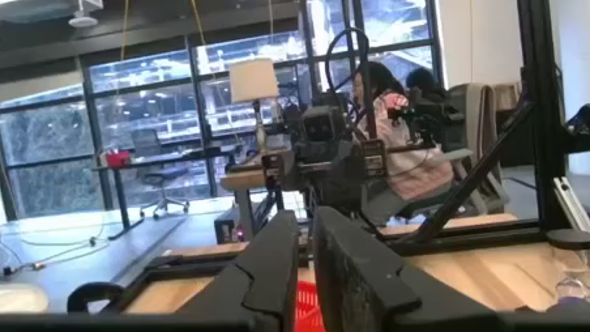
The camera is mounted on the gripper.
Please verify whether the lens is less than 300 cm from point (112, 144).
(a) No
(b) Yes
(a)
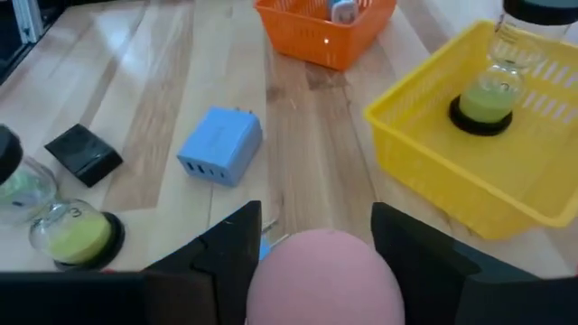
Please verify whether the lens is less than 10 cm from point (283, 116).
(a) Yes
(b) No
(b)
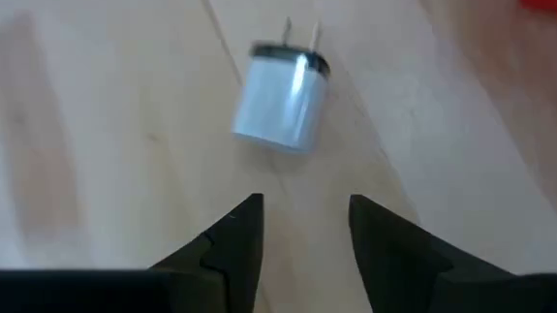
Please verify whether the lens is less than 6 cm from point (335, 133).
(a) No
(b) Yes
(a)
